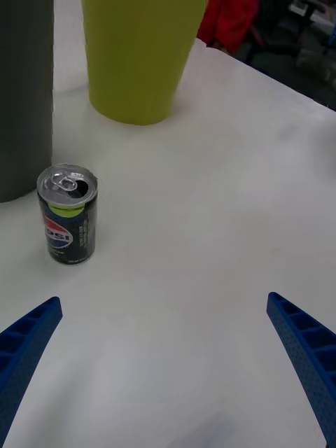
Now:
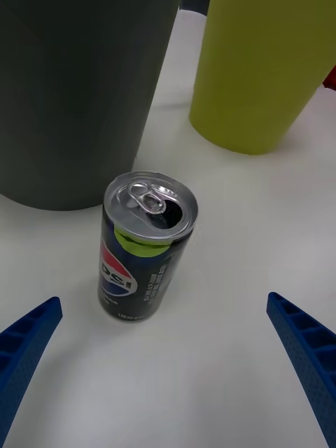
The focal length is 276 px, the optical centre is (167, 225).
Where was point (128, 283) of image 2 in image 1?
[66, 237]
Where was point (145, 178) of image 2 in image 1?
[60, 168]
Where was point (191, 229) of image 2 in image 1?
[95, 194]
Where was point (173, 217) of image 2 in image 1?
[83, 189]
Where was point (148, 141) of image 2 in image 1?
[59, 129]
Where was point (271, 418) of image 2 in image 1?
[175, 295]
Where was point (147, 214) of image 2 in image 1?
[66, 191]
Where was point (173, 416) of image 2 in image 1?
[116, 308]
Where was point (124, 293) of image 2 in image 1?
[66, 244]
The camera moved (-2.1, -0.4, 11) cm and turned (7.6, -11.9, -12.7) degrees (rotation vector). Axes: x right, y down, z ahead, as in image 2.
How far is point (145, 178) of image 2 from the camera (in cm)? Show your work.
Match in image 1: (60, 168)
Lens distortion: small
With the camera's turn undone = (60, 168) rotated by (-7.6, 11.9, 12.7) degrees = (133, 193)
Shift in y = 193 − 178 = 15 px
Pixels from centre = 193 − 225 = -32 px
Depth = (focal length × move down − pixels from centre × move ahead) / shift = (276 × (-0.4) − (-32) × 11) / 15 = (-110.4 − (-352)) / 15 = 241.6 / 15 = 16.1 cm
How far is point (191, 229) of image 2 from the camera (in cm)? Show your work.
Match in image 1: (95, 194)
Lens distortion: small
With the camera's turn undone = (95, 194) rotated by (-7.6, 11.9, 12.7) degrees = (158, 223)
Shift in x = 158 − 191 = -33 px
Pixels from centre = 158 − 167 = -9 px
Depth = (focal length × move right − pixels from centre × move ahead) / shift = (276 × (-2.1) − (-9) × 11) / (-33) = (-579.6 − (-99)) / (-33) = -480.6 / (-33) = 14.6 cm
